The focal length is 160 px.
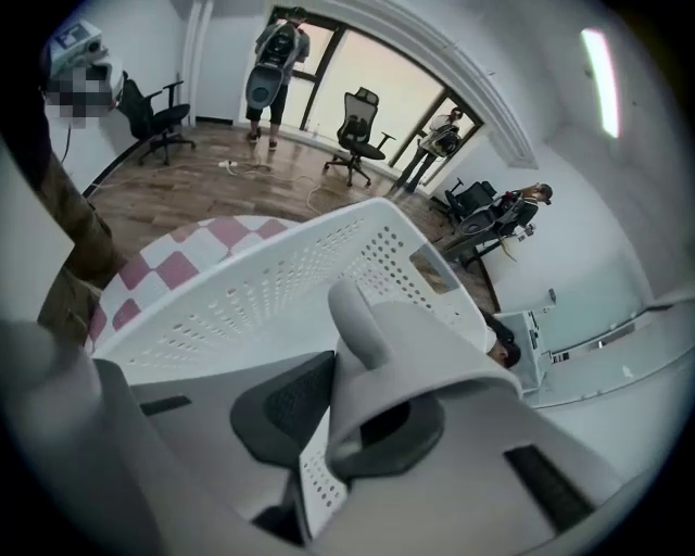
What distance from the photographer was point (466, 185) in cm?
266.6

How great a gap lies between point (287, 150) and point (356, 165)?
3.220 ft

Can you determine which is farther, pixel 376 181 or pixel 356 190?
pixel 376 181

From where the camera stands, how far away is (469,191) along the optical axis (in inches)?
97.21

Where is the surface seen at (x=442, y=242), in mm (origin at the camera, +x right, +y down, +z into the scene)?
(1563, -534, 2406)

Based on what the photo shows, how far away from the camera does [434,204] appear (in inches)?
119.34

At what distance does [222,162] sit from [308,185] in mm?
1021

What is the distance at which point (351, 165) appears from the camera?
1.929 meters

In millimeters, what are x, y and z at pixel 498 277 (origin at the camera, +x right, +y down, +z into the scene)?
(2792, 34, 2351)

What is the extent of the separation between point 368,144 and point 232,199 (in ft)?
5.946

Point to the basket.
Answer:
[239, 288]

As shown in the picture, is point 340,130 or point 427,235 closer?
point 340,130

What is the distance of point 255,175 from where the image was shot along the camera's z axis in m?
1.429

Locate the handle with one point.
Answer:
(353,316)

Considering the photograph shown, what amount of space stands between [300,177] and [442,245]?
2.250 meters

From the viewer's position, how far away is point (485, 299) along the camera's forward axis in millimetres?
2315

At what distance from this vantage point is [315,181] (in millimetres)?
1747

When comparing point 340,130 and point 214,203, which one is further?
point 340,130

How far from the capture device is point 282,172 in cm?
160.6
